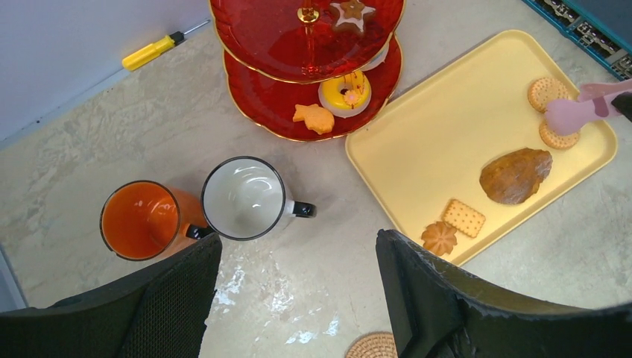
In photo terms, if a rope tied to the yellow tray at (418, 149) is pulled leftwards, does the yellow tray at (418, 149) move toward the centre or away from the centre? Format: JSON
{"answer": "toward the centre"}
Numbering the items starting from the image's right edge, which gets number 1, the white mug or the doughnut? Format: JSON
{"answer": "the doughnut"}
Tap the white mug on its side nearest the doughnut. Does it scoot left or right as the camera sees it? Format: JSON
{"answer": "left"}
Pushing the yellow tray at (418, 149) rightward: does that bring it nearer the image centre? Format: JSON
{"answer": "no"}
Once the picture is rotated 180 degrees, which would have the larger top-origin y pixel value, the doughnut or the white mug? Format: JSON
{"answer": "the doughnut"}
